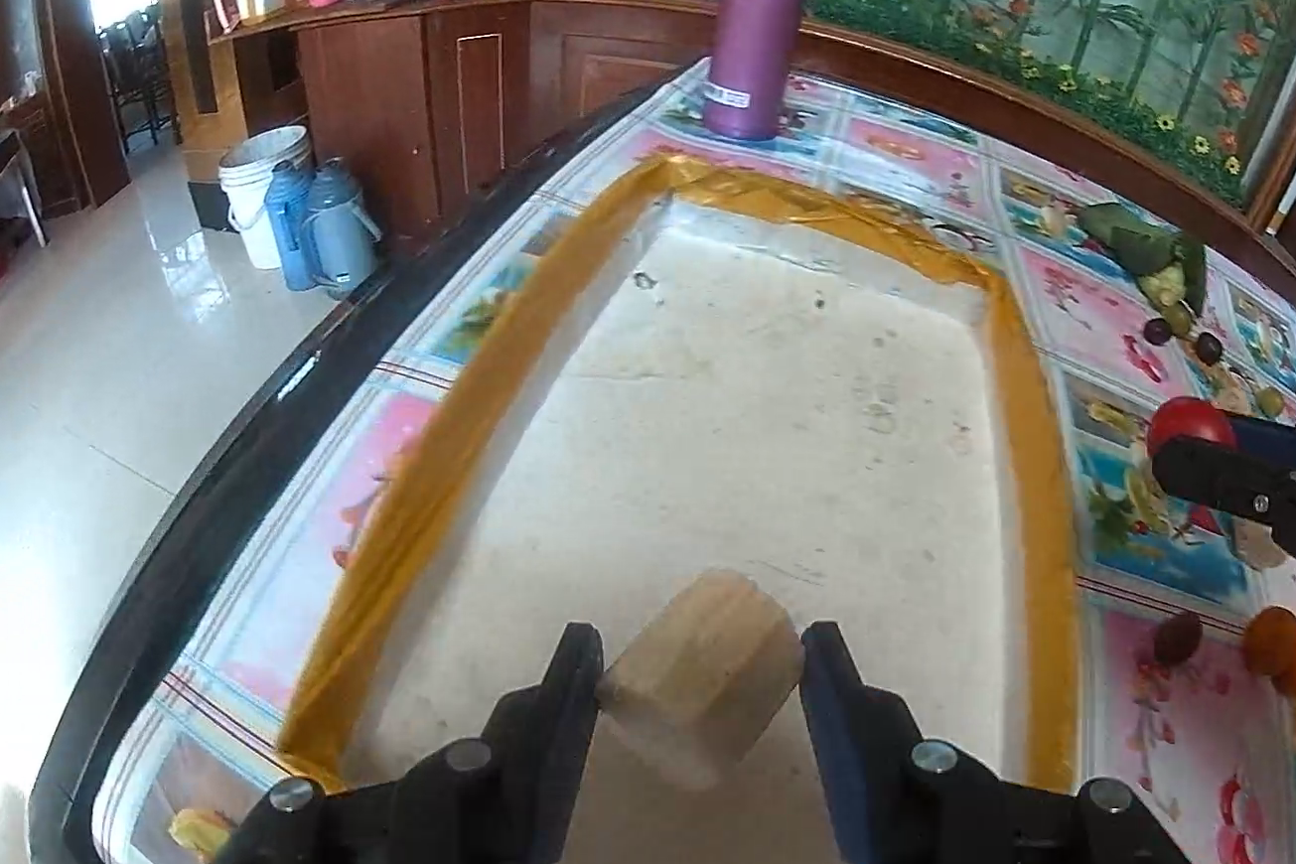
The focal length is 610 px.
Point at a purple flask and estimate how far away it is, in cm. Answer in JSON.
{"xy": [763, 12], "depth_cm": 34.2}
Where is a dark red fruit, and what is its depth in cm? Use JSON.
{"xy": [1177, 638], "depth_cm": 18.3}
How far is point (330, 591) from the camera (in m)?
0.17
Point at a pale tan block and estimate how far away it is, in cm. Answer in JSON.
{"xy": [703, 697], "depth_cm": 9.8}
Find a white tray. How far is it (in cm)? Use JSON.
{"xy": [758, 414], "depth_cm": 23.4}
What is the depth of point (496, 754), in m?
0.07
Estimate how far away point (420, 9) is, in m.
0.91
